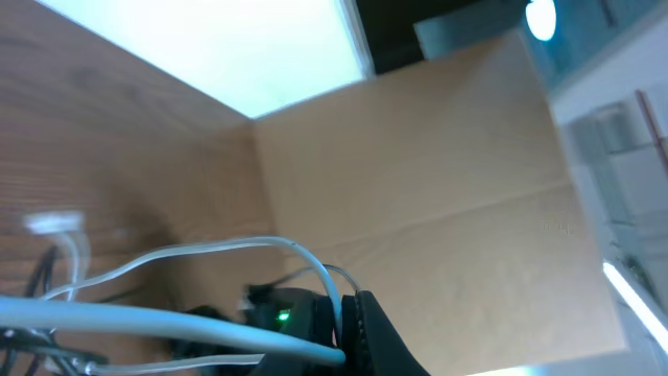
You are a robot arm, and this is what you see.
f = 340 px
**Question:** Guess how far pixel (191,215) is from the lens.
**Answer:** 0.612 m

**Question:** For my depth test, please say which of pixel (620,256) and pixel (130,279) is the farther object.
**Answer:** Pixel (620,256)

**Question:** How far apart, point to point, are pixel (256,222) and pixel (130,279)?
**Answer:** 0.413 m

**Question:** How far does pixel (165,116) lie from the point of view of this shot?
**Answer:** 0.615 m

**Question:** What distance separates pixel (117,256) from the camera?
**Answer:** 0.440 m

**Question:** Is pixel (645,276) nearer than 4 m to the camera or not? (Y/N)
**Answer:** Y

